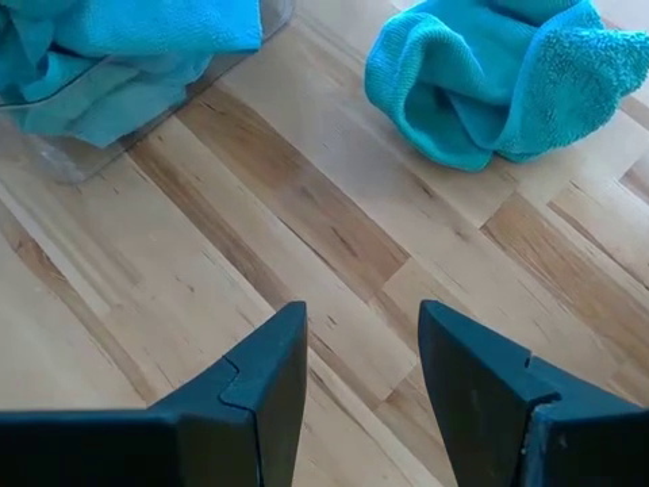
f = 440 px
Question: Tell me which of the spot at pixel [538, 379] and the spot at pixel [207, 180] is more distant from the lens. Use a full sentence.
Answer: Checking the spot at pixel [538, 379] against the spot at pixel [207, 180], the farther from the camera turns out to be the spot at pixel [207, 180].

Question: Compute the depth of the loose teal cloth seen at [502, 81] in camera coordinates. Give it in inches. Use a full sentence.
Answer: The distance between the camera and the loose teal cloth seen at [502, 81] comes out to 10.1 inches.

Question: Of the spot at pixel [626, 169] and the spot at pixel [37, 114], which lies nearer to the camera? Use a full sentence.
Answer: Between the spot at pixel [626, 169] and the spot at pixel [37, 114], the one more in the foreground is the spot at pixel [37, 114].

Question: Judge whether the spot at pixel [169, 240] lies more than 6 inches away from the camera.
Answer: Yes.

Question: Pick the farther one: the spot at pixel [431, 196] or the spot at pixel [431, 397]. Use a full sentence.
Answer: Seen from the camera, of the spot at pixel [431, 196] and the spot at pixel [431, 397] the further one is the spot at pixel [431, 196].

